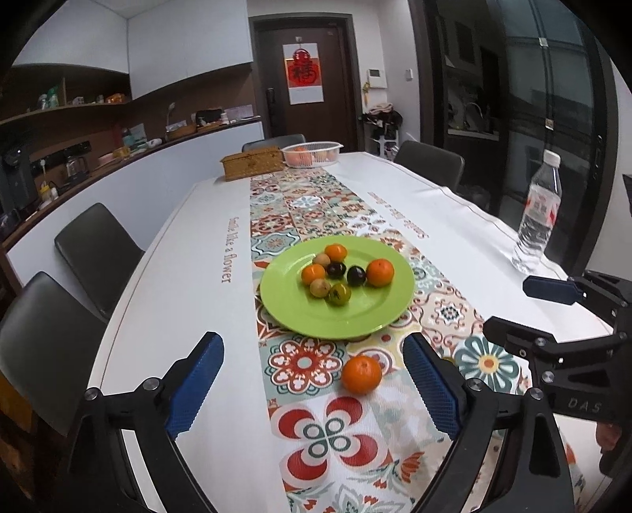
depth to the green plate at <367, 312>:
298 mm
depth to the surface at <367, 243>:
406 mm
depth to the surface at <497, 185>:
1148 mm
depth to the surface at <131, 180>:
1104 mm
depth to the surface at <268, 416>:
209 mm
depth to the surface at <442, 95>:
1375 mm
